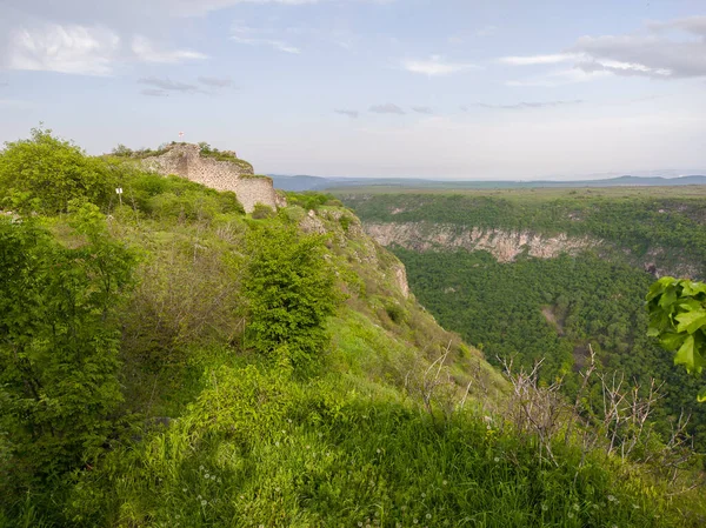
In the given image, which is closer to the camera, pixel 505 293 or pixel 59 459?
pixel 59 459

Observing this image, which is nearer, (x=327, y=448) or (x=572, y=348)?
(x=327, y=448)

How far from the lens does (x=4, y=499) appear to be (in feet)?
10.3

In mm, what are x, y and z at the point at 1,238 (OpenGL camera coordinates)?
(-2851, 210, -3117)

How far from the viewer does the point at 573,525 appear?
2980mm

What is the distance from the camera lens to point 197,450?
391 centimetres

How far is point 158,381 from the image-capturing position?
18.9 ft

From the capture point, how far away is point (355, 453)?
3.88 metres

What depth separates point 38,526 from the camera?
3037mm

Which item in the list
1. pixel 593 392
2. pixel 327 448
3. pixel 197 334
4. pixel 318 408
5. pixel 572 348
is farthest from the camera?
pixel 572 348

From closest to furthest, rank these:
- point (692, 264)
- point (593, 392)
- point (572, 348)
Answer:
point (593, 392) → point (572, 348) → point (692, 264)

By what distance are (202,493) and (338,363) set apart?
5690 mm

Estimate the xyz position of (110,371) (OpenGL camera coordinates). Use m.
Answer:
(-2.42, -1.07, -3.82)

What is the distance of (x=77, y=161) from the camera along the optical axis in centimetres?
1452

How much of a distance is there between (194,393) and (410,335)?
17524 mm

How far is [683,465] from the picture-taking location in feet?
12.0

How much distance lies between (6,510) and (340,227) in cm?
3453

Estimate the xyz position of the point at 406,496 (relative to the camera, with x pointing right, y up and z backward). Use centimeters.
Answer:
(46, -202, -332)

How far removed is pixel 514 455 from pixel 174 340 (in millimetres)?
4906

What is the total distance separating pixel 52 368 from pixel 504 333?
2369 inches

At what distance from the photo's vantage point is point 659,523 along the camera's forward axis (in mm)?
3008

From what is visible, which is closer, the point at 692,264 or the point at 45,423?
the point at 45,423

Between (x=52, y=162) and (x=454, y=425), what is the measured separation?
644 inches
